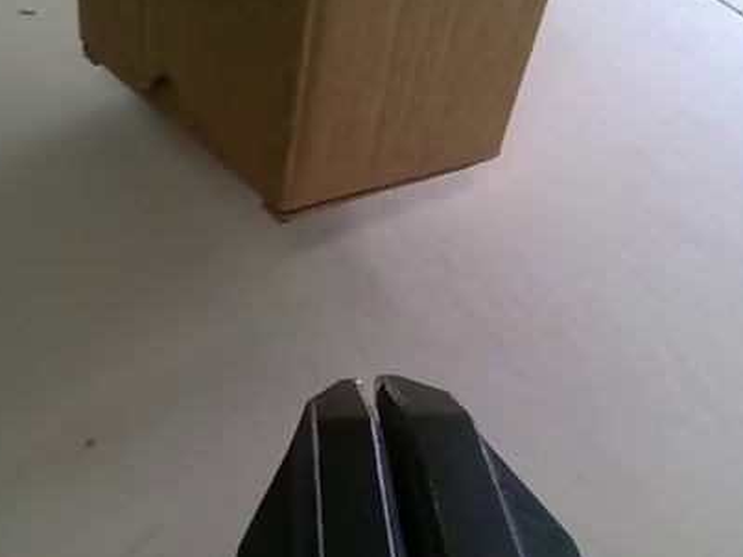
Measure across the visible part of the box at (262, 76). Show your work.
Physical span ≈ 10.9 cm
Edges: (115, 76), (522, 76)
Span in pixels = 522 − 115 = 407 px
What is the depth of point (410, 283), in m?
0.175
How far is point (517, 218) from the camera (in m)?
0.192
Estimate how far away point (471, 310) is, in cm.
17.2
